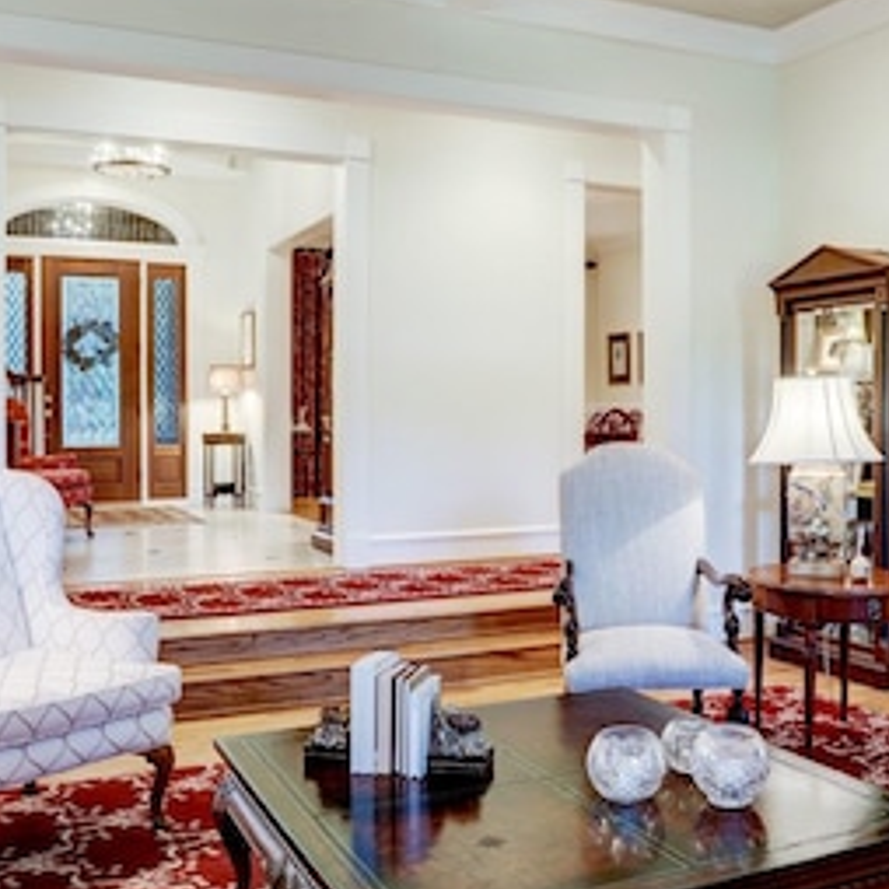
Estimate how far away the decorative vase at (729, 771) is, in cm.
220.1
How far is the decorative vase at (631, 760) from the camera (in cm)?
222.3
